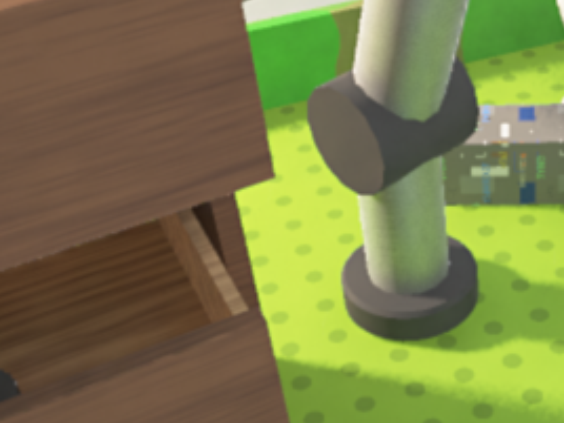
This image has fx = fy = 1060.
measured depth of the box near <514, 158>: 100.3 cm
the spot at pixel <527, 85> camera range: 121.3 cm
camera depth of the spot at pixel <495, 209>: 103.6 cm
